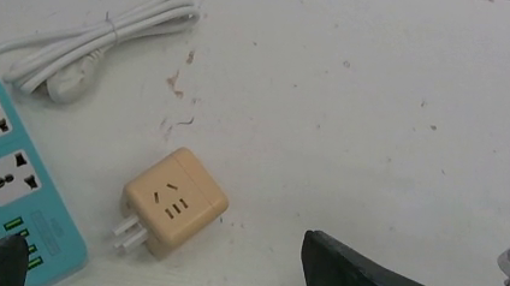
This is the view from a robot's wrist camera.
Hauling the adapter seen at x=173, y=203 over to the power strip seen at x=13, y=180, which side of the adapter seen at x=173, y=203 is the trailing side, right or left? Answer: right
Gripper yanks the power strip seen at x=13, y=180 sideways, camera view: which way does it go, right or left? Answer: right
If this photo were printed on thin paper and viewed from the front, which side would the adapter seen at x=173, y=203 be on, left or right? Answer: left
